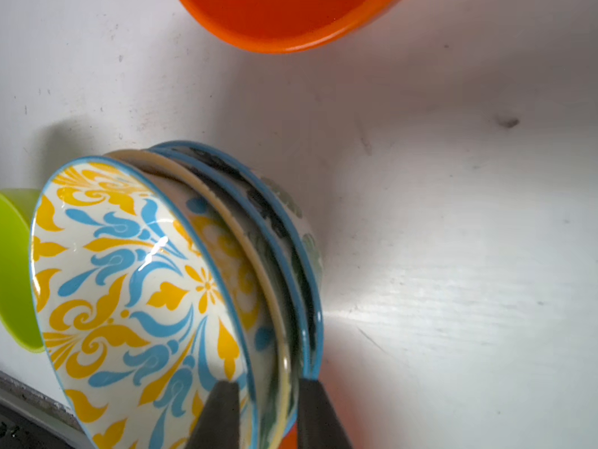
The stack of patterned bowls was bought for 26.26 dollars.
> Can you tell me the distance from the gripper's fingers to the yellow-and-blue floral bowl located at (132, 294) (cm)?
10.9 centimetres
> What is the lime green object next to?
The lime green object is next to the stack of patterned bowls.
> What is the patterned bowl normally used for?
It is normally used for holding or serving food.
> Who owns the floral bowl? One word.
Unknown
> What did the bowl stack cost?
26.26 dollars
